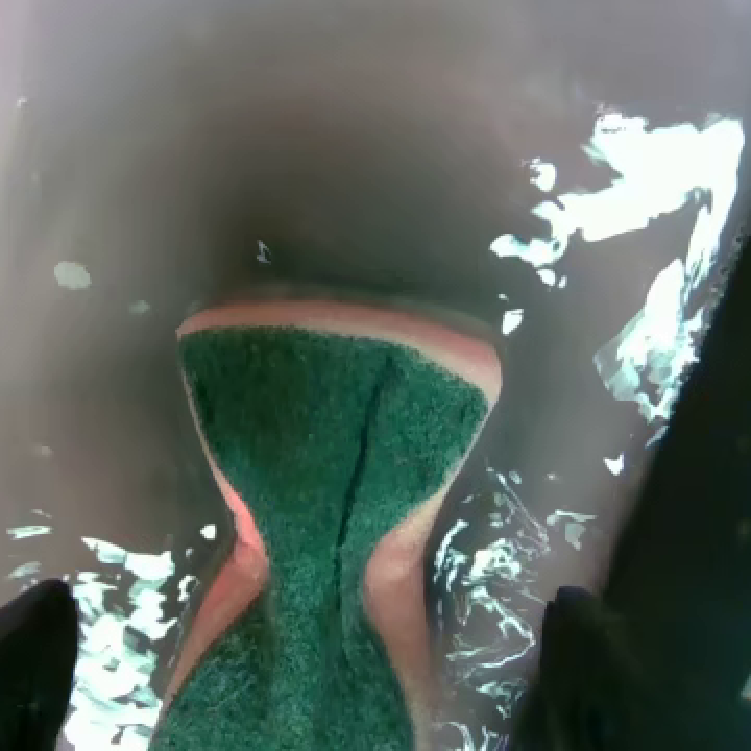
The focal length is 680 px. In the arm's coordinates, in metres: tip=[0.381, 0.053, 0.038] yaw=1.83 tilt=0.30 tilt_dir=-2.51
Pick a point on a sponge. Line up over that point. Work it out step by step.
Sponge: pixel (341, 480)
Spot straight below the gripper: (306, 607)
Offset right in the picture ≈ 0.005 m
Offset up in the picture ≈ 0.019 m
Picture right, in the arm's axes = (cos(yaw), sin(yaw)) = (cos(1.83), sin(1.83)) = (-0.256, 0.967)
Picture up, in the arm's axes = (-sin(yaw), cos(yaw)) = (-0.967, -0.256)
Move = offset right × picture right + offset up × picture up = 0.005 × (-0.256, 0.967) + 0.019 × (-0.967, -0.256) = (-0.020, 0.000) m
New position = tip + move = (0.381, 0.053) + (-0.020, 0.000) = (0.361, 0.053) m
Length of the move = √((-0.020)² + 0.000²) = 0.02000 m
Lined up before the move (within 0.02 m)? 0.02000 ≥ 0.02, so no
